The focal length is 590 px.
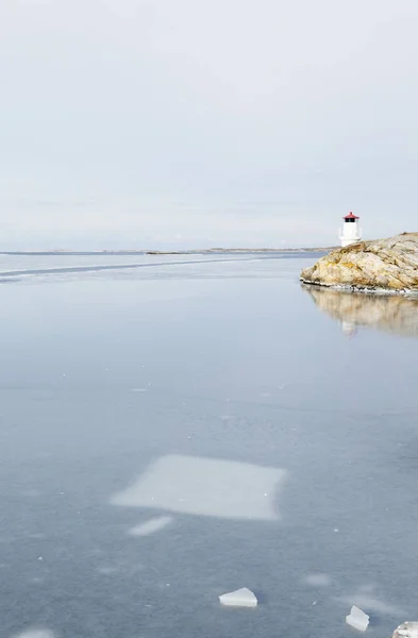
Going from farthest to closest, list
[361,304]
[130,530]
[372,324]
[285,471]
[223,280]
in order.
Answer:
[223,280]
[361,304]
[372,324]
[285,471]
[130,530]

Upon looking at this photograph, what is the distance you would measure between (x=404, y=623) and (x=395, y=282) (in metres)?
35.1

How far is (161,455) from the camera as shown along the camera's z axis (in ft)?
22.9

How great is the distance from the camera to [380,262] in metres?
38.3

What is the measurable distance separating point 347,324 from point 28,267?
2496 inches

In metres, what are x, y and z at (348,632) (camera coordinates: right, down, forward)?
(0.87, 1.95, 3.71)

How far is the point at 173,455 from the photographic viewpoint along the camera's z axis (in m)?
6.98

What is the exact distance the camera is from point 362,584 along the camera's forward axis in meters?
4.21

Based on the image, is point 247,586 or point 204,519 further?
point 204,519

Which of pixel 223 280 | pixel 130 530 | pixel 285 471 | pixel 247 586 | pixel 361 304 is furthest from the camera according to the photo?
pixel 223 280

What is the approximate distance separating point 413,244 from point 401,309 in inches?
678

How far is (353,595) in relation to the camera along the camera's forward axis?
409 centimetres

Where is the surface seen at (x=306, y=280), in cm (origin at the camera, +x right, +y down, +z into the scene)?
(751, -298, 4562)

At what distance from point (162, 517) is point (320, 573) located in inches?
61.6

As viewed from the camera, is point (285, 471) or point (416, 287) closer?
point (285, 471)

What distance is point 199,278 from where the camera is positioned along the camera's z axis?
51.8m

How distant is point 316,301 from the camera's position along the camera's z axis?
2883 centimetres

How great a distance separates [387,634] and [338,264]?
39.1 metres

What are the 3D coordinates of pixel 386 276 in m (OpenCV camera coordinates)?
(11.13, -2.63, 37.25)

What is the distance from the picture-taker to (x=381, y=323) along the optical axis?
1988 centimetres

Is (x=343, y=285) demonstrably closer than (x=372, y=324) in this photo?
No

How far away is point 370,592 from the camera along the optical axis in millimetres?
4117

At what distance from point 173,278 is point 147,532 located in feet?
153
